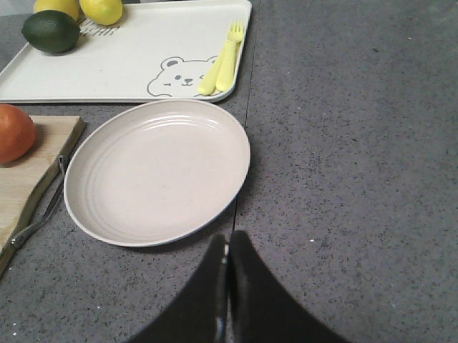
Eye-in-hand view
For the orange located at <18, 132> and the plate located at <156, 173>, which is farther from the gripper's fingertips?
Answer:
orange
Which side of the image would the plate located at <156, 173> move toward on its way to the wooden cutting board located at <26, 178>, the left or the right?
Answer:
left
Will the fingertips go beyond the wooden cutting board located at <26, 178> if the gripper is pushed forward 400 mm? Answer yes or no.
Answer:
yes
